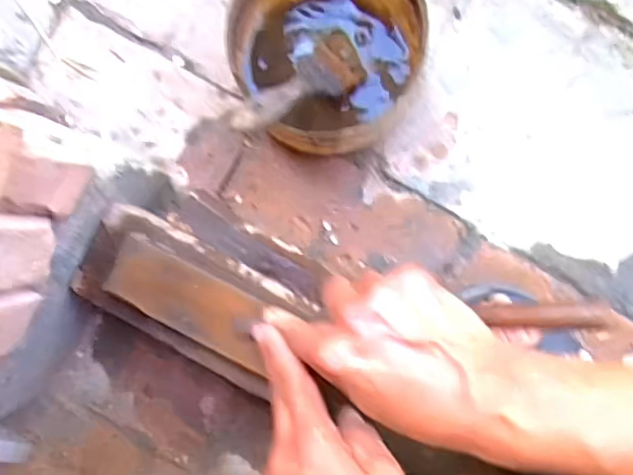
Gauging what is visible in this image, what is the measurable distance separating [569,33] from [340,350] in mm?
404

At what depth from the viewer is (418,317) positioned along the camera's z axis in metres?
0.325

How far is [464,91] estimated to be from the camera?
1.787ft

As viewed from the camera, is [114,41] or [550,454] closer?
[550,454]

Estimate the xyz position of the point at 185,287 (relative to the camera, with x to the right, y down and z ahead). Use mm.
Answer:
(-100, 39, 436)

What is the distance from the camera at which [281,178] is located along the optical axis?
557mm

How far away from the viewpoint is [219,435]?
1.860ft

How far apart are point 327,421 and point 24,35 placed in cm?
48.6

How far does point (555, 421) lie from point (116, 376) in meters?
0.428

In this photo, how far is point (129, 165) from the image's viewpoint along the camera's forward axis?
466mm

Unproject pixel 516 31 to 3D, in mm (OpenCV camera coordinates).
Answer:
(187, -194, 546)

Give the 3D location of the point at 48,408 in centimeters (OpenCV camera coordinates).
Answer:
(-27.4, 17.4, 57.6)

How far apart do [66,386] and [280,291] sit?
265mm

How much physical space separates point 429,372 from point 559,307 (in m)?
0.288

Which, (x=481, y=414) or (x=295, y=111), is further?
(x=295, y=111)

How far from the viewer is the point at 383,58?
519 millimetres

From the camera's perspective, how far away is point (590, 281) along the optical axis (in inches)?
21.60

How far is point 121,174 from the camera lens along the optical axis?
18.04 inches

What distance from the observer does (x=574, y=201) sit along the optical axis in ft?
1.795

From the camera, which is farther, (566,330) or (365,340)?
(566,330)

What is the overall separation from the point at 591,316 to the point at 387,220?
8.27 inches
